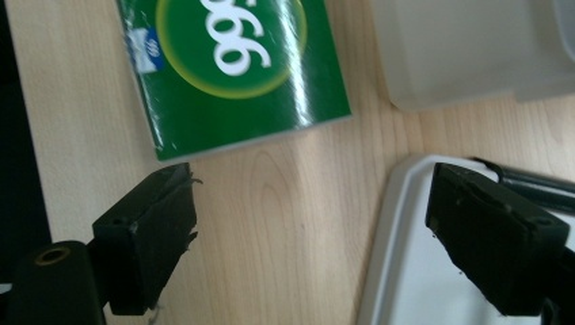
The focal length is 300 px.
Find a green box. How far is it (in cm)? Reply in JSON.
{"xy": [233, 58], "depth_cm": 10.7}
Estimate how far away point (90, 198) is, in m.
0.168
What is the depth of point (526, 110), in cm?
21.5
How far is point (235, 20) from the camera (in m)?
0.107
